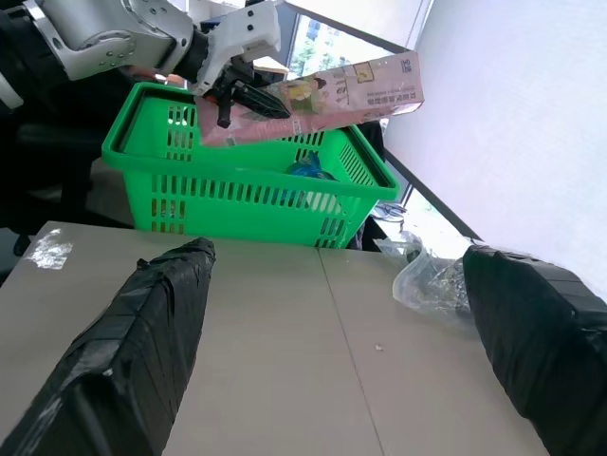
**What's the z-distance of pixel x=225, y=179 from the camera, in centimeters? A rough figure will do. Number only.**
50

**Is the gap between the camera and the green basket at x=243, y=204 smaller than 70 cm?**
yep

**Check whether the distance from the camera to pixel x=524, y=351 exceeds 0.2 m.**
nope

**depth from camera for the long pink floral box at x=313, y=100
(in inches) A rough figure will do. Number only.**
17

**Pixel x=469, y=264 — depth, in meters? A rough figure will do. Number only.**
0.10

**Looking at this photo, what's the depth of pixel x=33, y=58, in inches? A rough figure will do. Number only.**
11

